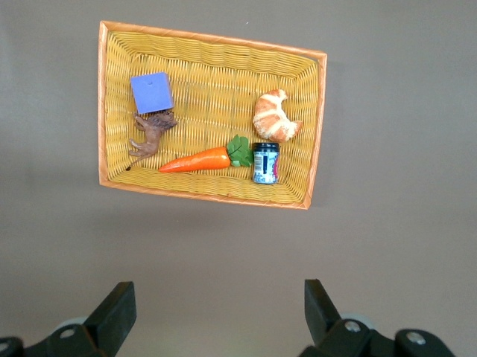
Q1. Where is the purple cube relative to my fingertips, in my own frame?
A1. Estimate: 0.139 meters left, 0.176 meters up and 0.359 meters forward.

